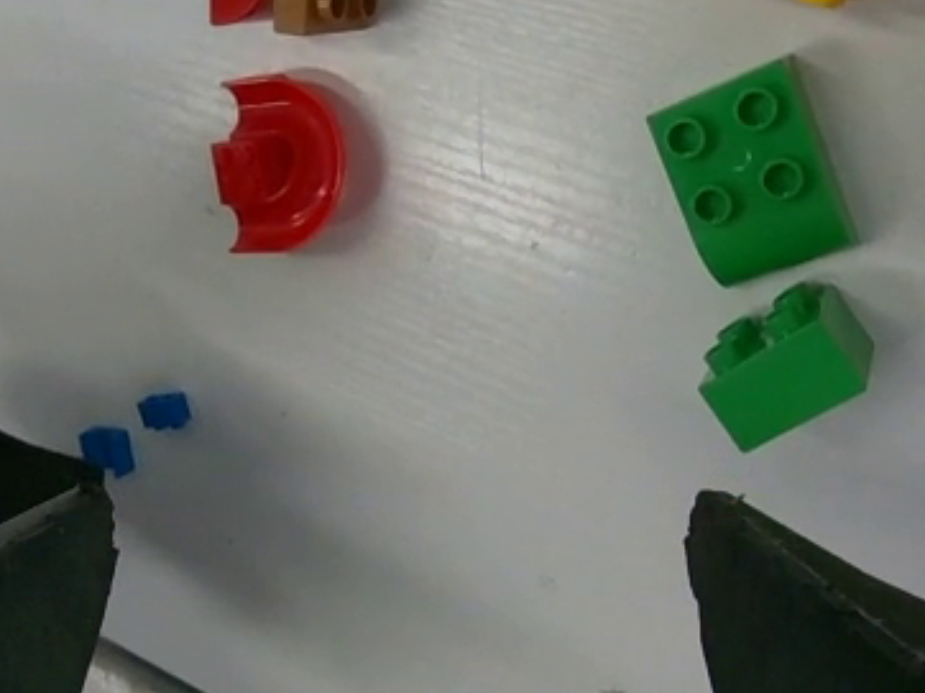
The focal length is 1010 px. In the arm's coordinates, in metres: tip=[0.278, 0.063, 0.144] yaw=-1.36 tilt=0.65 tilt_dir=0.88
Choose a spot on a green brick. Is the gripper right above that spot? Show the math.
Green brick: at (744, 149)
Where the gripper would land: (639, 284)
Error right in the image ≈ 0.026 m
Error up in the image ≈ 0.038 m
Image right, in the arm's axes = (cos(yaw), sin(yaw)) = (cos(-1.36), sin(-1.36)) = (0.209, -0.978)
Image up, in the arm's axes = (-sin(yaw), cos(yaw)) = (0.978, 0.209)
Move = error right · image right + error up · image up = 0.026 · (0.209, -0.978) + 0.038 · (0.978, 0.209) = (0.043, -0.017) m
New position = tip + move = (0.278, 0.063) + (0.043, -0.017) = (0.321, 0.046) m
Length of the move = √(0.043² + (-0.017)²) = 0.046 m
Lined up (within 0.02 m)? 0.046 ≥ 0.02, so no
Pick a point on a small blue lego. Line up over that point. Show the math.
Small blue lego: at (164, 410)
Where the gripper would land: (639, 284)
Error right in the image ≈ -0.160 m
Error up in the image ≈ -0.062 m
Image right, in the arm's axes = (cos(yaw), sin(yaw)) = (cos(-1.36), sin(-1.36)) = (0.209, -0.978)
Image up, in the arm's axes = (-sin(yaw), cos(yaw)) = (0.978, 0.209)
Move = error right · image right + error up · image up = -0.160 · (0.209, -0.978) + (-0.062) · (0.978, 0.209) = (-0.094, 0.144) m
New position = tip + move = (0.278, 0.063) + (-0.094, 0.144) = (0.184, 0.207) m
Length of the move = √((-0.094)² + 0.144²) = 0.172 m
Already lined up (within 0.02 m)? 0.172 ≥ 0.02, so no
